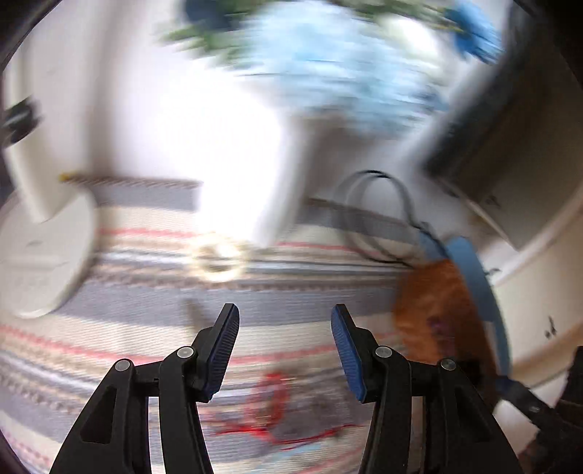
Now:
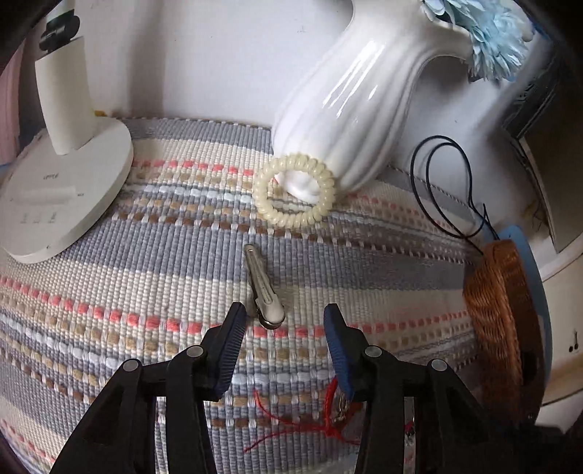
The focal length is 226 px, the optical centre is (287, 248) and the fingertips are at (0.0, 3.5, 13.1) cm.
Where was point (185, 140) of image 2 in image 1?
[136, 207]
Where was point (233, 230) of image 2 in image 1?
[180, 287]
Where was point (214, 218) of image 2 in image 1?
[165, 278]
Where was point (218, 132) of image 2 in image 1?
[162, 196]
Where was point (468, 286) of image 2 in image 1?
[397, 308]
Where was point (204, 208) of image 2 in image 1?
[158, 270]
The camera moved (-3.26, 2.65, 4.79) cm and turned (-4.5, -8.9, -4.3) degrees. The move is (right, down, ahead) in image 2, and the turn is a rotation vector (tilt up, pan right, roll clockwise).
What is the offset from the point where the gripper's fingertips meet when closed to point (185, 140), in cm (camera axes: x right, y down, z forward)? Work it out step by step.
Match in image 1: (136, 207)
Lens distortion: too large to triangulate
Depth by eye ≈ 17.6 cm
Right of the camera ≈ -9.5 cm
Down from the camera ≈ -10.1 cm
Offset = (right, down, depth) − fingertips = (-9.5, -10.1, 17.6) − (0.0, 3.5, 13.1) = (-9.5, -13.6, 4.5) cm
If I closed now, would that point be between the fingertips? no
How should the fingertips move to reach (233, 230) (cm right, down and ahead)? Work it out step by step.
Match in image 1: (180, 287)
Lens distortion: too large to triangulate
Depth by eye ≈ 15.1 cm
Right of the camera ≈ -3.8 cm
Down from the camera ≈ -1.2 cm
Offset = (right, down, depth) − fingertips = (-3.8, -1.2, 15.1) − (0.0, 3.5, 13.1) = (-3.8, -4.7, 2.0) cm
If I closed now, would that point be between the fingertips? no
